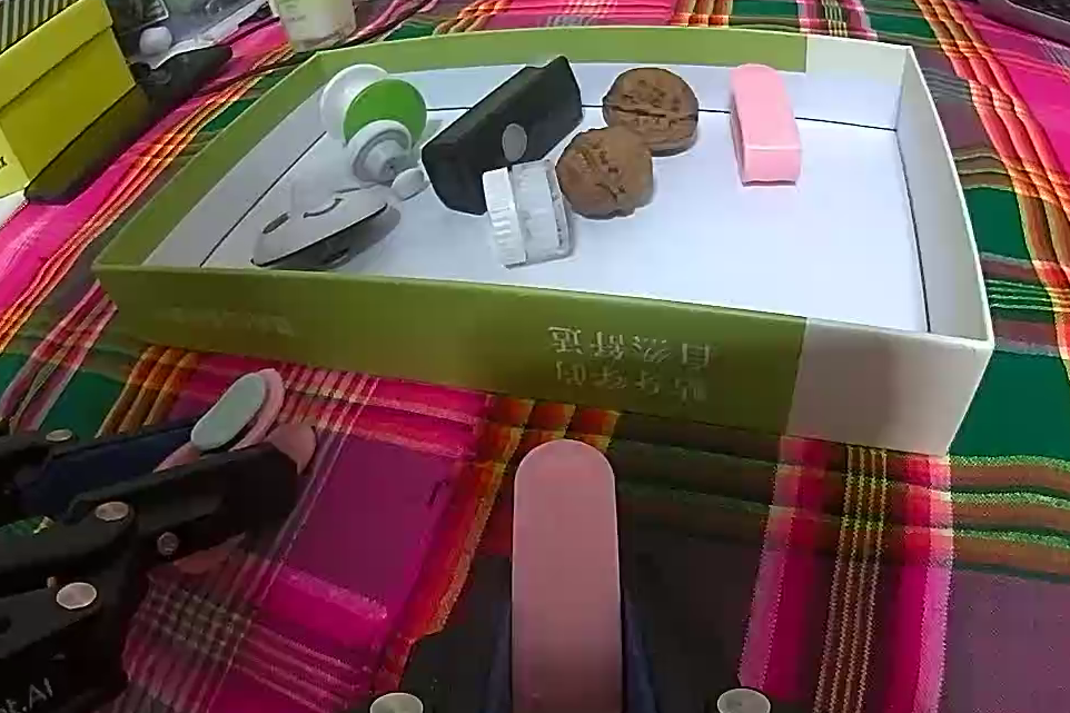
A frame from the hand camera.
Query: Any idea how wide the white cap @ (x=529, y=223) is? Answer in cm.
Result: That'd be about 2.0cm.
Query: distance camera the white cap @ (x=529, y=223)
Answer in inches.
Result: I'd say 6.9in.
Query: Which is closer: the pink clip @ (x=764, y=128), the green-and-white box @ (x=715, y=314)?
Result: The green-and-white box.
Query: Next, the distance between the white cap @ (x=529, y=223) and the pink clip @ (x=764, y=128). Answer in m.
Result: Close to 0.078m.
